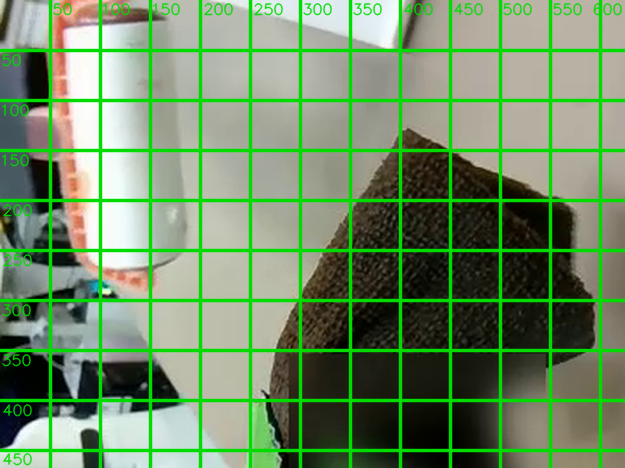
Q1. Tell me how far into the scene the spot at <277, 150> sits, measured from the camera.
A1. 0.452 m

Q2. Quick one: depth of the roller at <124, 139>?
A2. 0.252 m

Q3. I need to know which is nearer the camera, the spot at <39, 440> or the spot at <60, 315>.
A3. the spot at <39, 440>

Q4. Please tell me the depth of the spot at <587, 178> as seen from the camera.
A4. 0.252 m

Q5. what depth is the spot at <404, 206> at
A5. 0.124 m

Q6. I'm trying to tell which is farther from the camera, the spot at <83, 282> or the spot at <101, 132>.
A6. the spot at <83, 282>

